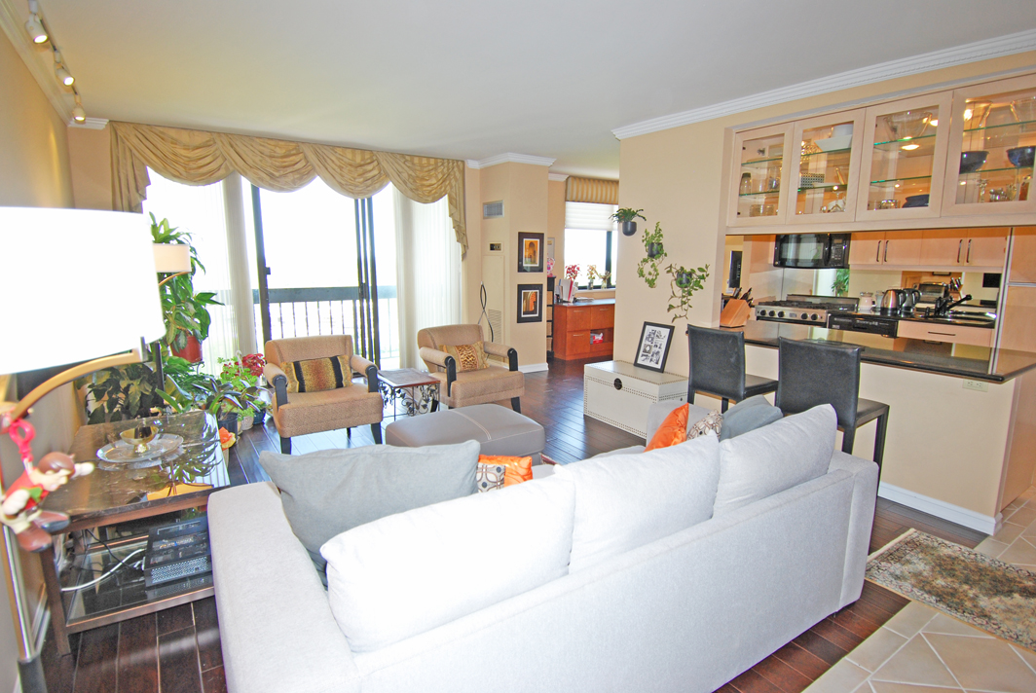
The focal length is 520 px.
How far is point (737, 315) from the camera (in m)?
4.23
